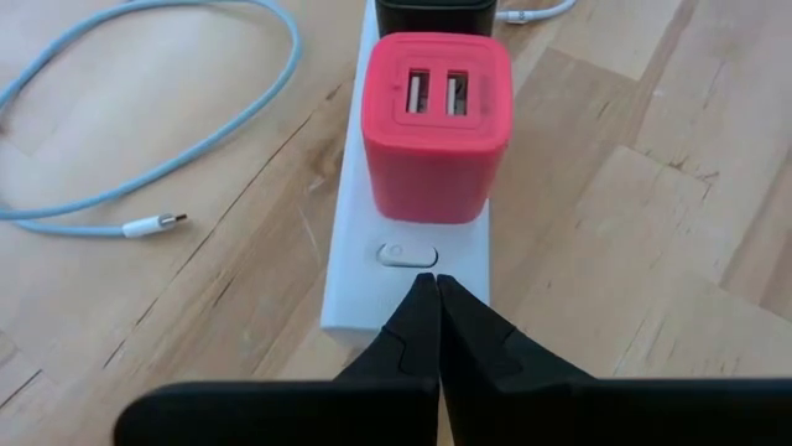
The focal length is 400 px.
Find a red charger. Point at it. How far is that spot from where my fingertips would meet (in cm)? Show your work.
Where the fingertips would meet: pixel (436, 296), depth ~ 11.0 cm
Red charger: pixel (438, 76), depth ~ 9.0 cm
Forward = object depth - fingertip depth = 9.0 - 11.0 = -2.0 cm
Right of the fingertips ~ -0.1 cm
Down from the fingertips ~ -5.3 cm
Distance = sqrt(forward**2 + right**2 + down**2) = sqrt((-2.0)**2 + (-0.1)**2 + (-5.3)**2) = 5.7 cm
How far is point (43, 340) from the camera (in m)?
0.16
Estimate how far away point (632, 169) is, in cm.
15.9
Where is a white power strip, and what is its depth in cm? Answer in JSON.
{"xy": [380, 243], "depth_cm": 11.8}
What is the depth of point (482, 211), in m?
0.12
